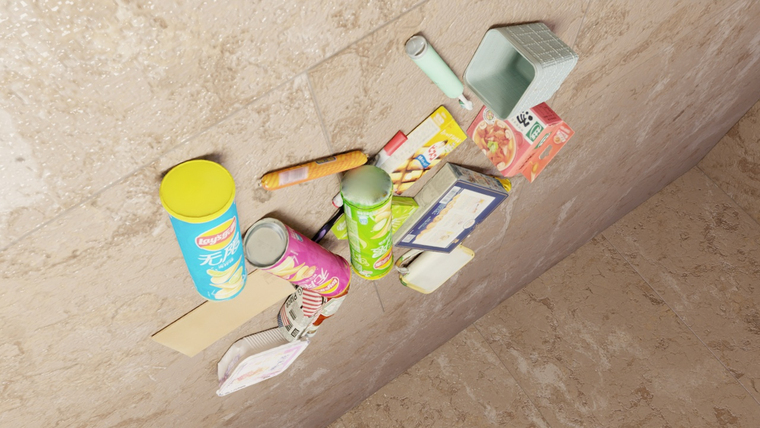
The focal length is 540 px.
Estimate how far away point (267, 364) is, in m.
1.047
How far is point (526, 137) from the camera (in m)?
0.809
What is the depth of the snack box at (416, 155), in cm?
80.4
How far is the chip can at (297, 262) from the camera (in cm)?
79.4
